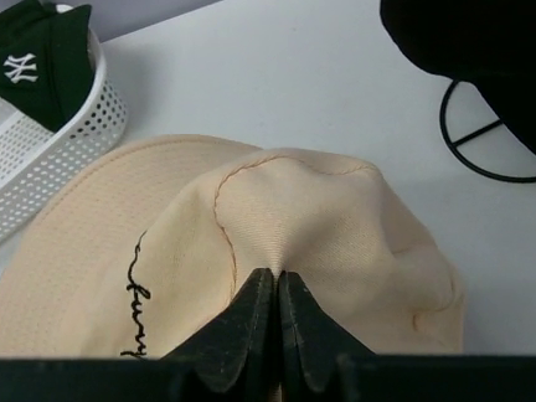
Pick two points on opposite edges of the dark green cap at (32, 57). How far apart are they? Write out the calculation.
Real size ≈ 12.9 cm
Endpoints: (5, 100), (62, 12)
Size in the image = √((62 - 5)² + (100 - 12)²) = 105 px
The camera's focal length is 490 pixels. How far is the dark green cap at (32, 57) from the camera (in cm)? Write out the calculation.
Distance = focal length · real size / size in the image = 490 · 12.9 / 105 = 60.2 cm
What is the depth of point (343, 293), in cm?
15.6
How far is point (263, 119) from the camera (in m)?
0.550
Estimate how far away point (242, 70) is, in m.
0.592
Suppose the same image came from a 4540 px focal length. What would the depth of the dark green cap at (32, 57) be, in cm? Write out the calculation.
Distance = focal length · real size / size in the image = 4540 · 12.9 / 105 = 557.8 cm
